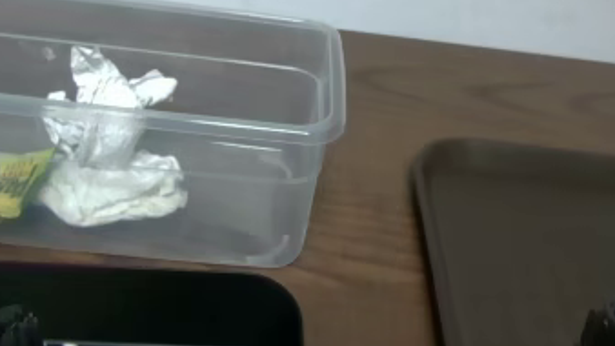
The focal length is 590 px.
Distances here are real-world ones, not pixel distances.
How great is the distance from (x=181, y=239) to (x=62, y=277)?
6.6 centimetres

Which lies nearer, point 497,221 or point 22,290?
point 22,290

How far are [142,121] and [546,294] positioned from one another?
24.0 cm

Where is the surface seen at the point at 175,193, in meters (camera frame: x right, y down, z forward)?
(-0.064, 0.010, 0.292)

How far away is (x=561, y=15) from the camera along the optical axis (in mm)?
594

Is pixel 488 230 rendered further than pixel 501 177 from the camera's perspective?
No

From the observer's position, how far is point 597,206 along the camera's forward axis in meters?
0.412

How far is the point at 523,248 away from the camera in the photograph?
368 millimetres

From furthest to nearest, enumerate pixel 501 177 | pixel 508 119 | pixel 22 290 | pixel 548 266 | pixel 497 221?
pixel 508 119
pixel 501 177
pixel 497 221
pixel 548 266
pixel 22 290

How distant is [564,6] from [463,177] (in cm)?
28.5

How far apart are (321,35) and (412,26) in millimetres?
279

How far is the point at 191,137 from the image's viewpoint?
268 mm

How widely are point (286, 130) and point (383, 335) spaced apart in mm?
117

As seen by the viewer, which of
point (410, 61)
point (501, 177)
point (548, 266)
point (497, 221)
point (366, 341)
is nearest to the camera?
point (366, 341)

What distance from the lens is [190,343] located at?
0.925 feet

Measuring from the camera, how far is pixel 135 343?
0.279 metres

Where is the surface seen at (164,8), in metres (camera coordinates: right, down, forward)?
(-0.089, -0.103, 0.361)

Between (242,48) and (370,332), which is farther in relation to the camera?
(242,48)

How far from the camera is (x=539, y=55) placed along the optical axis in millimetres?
614

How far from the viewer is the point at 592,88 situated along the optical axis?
567 millimetres

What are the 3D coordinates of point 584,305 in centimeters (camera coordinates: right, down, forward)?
(15.6, 7.4, 33.6)

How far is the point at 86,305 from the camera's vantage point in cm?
27.0

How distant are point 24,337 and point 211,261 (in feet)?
0.763
